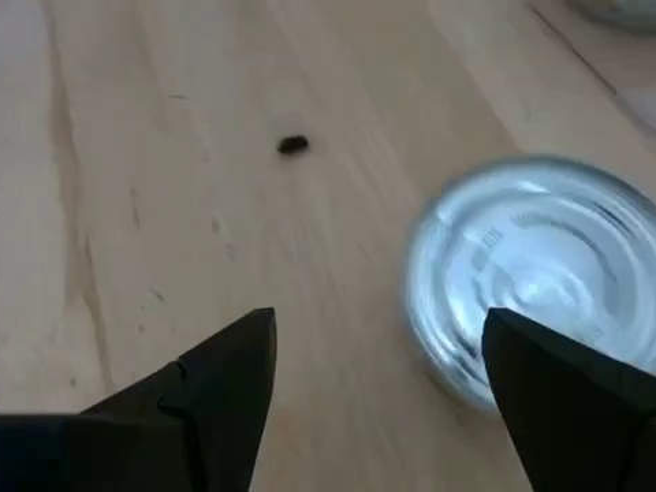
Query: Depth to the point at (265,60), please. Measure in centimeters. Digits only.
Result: 21.9
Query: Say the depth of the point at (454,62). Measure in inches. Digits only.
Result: 8.0
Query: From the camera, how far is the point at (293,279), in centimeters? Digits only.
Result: 17.4
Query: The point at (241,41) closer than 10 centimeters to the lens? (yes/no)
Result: No.
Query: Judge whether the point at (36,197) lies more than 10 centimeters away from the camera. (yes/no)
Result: Yes.
